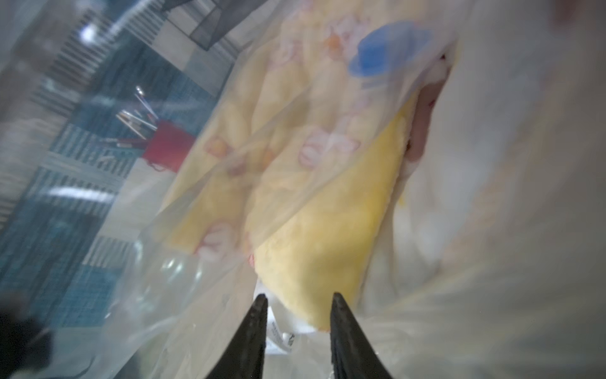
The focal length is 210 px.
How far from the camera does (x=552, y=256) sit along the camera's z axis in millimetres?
112

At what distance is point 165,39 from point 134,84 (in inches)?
6.12

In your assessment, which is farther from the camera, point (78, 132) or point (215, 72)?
point (215, 72)

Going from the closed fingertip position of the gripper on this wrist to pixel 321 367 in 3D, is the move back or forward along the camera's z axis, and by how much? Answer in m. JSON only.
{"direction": "forward", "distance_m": 0.075}

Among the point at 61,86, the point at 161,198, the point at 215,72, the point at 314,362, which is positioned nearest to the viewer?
the point at 314,362

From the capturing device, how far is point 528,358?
106mm

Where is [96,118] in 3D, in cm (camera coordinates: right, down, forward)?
(-50.5, -15.9, 52.6)

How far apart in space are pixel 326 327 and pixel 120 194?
0.668 meters

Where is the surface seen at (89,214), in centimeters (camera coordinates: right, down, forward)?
(-53.2, 6.3, 53.7)

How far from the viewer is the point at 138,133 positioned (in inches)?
23.00

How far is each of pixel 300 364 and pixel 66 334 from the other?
27.52 inches

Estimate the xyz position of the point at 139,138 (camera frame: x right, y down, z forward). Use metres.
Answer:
(-0.443, -0.127, 0.587)

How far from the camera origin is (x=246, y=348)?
0.065 m

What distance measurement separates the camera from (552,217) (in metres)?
0.115

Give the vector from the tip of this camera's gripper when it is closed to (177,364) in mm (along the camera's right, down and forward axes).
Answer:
(-171, 179, 201)

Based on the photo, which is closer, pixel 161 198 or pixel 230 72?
pixel 161 198

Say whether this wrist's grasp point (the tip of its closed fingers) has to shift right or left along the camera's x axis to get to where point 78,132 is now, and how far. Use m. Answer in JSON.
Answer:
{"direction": "left", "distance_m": 0.531}

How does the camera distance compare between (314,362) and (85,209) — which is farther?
(85,209)

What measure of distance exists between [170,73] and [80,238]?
1.545 ft

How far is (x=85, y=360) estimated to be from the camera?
55.0 centimetres

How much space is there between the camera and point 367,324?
156 millimetres

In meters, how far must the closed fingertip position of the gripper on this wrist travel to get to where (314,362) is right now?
0.116

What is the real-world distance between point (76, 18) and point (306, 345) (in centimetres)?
77.1

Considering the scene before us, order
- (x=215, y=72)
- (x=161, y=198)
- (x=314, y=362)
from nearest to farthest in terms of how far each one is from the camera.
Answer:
(x=314, y=362), (x=161, y=198), (x=215, y=72)

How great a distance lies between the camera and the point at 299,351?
0.187m

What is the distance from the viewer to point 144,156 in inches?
23.58

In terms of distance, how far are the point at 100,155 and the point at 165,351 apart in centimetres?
47.9
